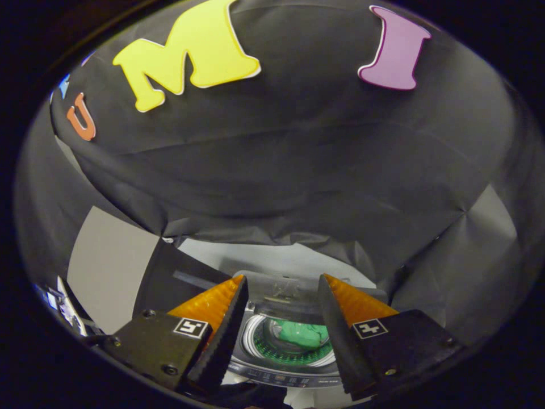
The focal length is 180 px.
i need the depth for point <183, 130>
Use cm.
43.4

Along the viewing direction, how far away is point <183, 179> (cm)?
69.6

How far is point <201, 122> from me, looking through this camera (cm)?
40.3

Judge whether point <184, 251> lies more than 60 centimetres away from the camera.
yes

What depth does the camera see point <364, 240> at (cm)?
82.1

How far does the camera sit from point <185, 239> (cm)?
129.8

